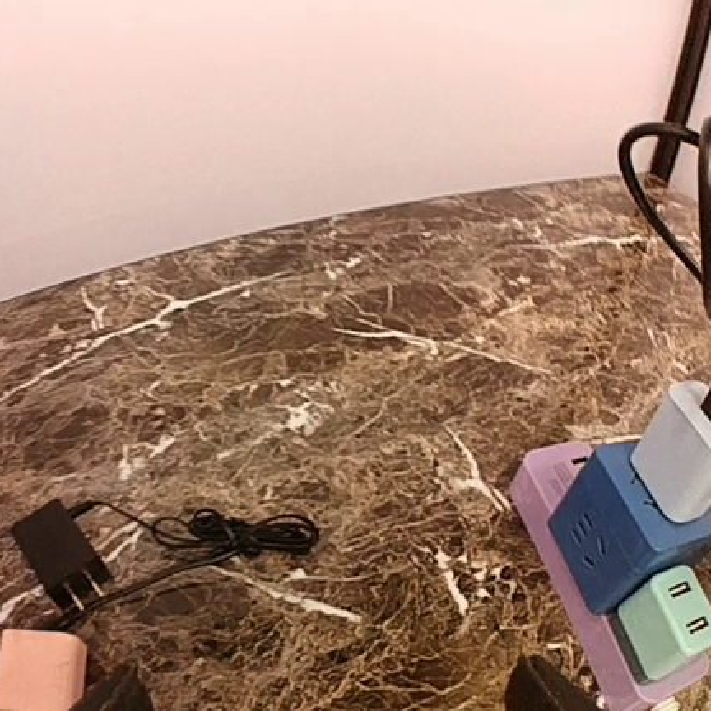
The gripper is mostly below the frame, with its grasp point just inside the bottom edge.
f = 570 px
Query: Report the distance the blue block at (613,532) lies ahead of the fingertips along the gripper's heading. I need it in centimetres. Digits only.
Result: 11
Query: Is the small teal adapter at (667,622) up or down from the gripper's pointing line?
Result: down
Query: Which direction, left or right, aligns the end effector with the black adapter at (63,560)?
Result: left
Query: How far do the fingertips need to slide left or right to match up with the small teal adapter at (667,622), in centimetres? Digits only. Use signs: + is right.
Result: 14
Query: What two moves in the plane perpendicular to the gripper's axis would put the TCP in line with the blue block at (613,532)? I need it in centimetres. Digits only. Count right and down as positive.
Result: 12, 6
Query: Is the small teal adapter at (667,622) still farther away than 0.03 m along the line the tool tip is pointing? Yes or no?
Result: Yes
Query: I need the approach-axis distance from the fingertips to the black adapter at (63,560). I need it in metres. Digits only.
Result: 0.14
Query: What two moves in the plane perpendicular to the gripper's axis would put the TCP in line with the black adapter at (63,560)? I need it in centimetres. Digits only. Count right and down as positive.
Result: -13, 10
